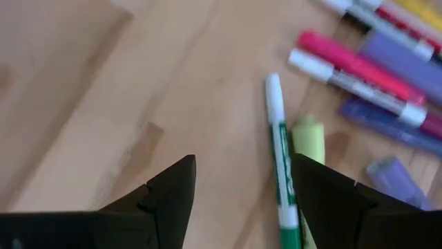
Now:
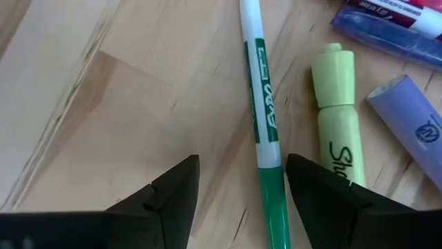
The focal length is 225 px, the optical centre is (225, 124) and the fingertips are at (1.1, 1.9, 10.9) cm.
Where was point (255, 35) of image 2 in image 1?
[278, 120]
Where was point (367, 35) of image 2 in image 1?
[366, 122]
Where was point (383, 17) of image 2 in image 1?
[378, 109]
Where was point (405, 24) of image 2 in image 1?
[395, 115]
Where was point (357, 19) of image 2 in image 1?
[358, 109]
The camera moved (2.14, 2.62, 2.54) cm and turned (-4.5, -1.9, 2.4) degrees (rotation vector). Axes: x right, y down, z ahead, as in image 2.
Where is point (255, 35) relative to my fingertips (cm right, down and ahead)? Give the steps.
In image 1: (278, 120)
Lens distortion: small
Corrected for the turn = (278, 120) rotated by (4.5, 1.9, -2.4) degrees = (286, 100)
Parallax in y = 100 - 35 = 65 px
Pixels from centre = 100 - 124 = -24 px
Depth = (focal length × move down - pixels from centre × move ahead) / parallax = (225 × 2.62 - (-24) × 2.54) / 65 = (589.5 - (-60.96)) / 65 = 650.46 / 65 = 10.0 cm
Right of the camera = (x - centre x) × depth / focal length = (255 - 225) × 10.0 / 225 = 1.3 cm
Down from the camera = (y - centre y) × depth / focal length = (35 - 124) × 10.0 / 225 = -4.0 cm
Offset = (right, down, depth) - fingertips = (1.3, -4.0, 10.0) - (1.1, 1.9, 10.9) = (0.2, -5.9, -0.9) cm
Would the fingertips close on that exact spot? no
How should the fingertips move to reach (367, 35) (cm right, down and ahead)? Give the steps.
In image 1: (366, 122)
Lens distortion: small
Corrected for the turn = (366, 122) rotated by (4.5, 1.9, -2.4) degrees = (377, 98)
Parallax in y = 98 - 35 = 63 px
Pixels from centre = 98 - 124 = -26 px
Depth = (focal length × move down - pixels from centre × move ahead) / parallax = (225 × 2.62 - (-26) × 2.54) / 63 = (589.5 - (-66.04)) / 63 = 655.54 / 63 = 10.4 cm
Right of the camera ≈ 6.7 cm
Down from the camera ≈ -4.2 cm
Offset = (right, down, depth) - fingertips = (6.7, -4.2, 10.4) - (1.1, 1.9, 10.9) = (5.6, -6.1, -0.5) cm
Would the fingertips close on that exact spot? no
